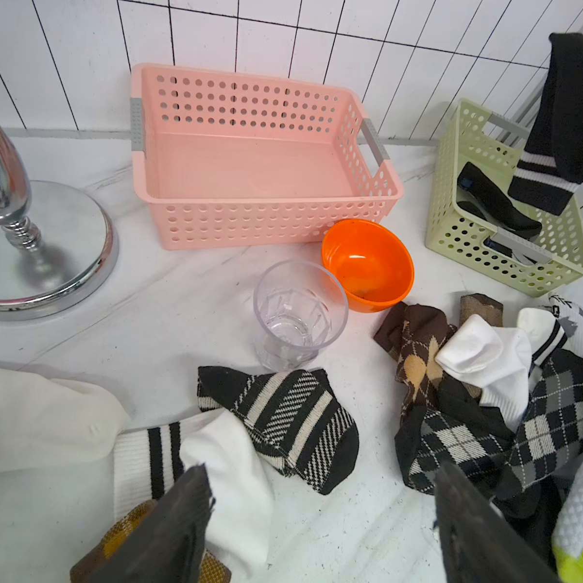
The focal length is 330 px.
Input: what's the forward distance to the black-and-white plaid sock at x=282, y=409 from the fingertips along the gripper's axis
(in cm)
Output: 15.4 centimetres
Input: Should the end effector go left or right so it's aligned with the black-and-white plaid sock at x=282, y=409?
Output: left
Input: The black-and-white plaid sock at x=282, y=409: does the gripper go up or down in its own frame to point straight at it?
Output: down
